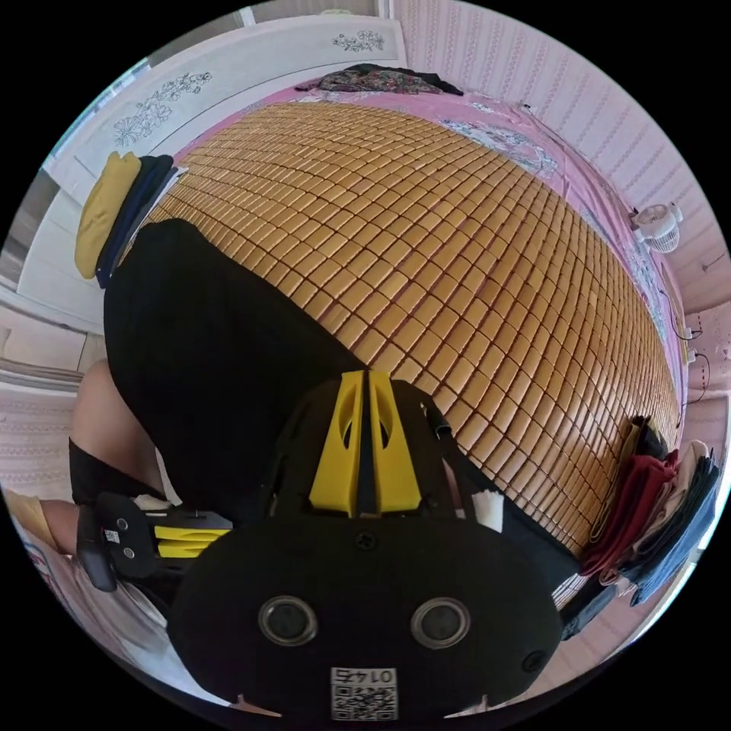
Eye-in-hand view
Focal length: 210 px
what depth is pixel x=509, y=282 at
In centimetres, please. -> 24.6
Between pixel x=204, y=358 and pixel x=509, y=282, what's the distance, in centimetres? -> 41.4
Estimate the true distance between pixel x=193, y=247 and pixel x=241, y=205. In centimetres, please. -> 12.2
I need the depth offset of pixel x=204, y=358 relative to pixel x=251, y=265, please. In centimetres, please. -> -3.3
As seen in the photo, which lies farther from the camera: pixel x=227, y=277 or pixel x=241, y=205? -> pixel x=241, y=205
